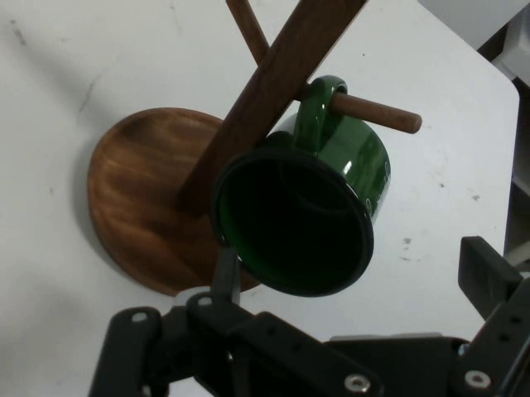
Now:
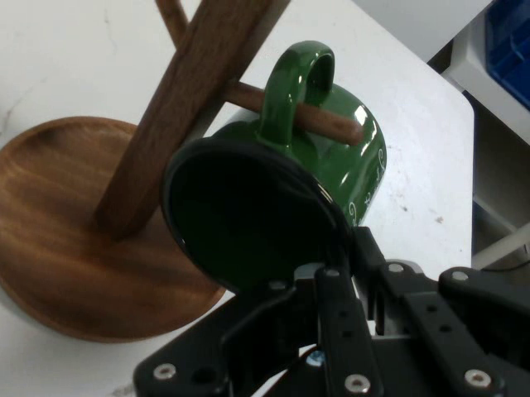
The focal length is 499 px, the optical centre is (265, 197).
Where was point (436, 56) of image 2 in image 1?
[487, 42]
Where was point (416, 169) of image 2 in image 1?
[455, 149]
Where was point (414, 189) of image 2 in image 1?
[452, 168]
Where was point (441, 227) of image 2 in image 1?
[477, 204]
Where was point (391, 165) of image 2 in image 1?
[430, 145]
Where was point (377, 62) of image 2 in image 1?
[423, 46]
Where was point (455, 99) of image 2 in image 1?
[501, 84]
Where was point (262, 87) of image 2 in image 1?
hidden
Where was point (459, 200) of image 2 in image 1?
[497, 180]
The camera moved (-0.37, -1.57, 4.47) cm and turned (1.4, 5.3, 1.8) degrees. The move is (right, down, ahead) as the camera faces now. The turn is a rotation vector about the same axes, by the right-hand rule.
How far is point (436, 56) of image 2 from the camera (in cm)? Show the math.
In image 1: (487, 42)
Lens distortion: small
With the camera's turn undone = (487, 42) rotated by (-1.4, -5.3, -1.8) degrees = (428, 55)
Parallax in x = 428 - 436 = -8 px, too small to triangulate
Estimated depth ≈ 118.8 cm
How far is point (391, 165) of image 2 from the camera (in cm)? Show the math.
In image 1: (430, 145)
Lens distortion: small
With the camera's turn undone = (430, 145) rotated by (-1.4, -5.3, -1.8) degrees = (378, 154)
Parallax in x = 378 - 391 = -13 px
Pixels from centre = 378 - 265 = 113 px
Depth = (focal length * move right - pixels from centre * move ahead) / parallax = (499 * (-0.37) - 113 * 4.47) / (-13) = (-184.63 - 505.11) / (-13) = -689.74 / (-13) = 53.1 cm
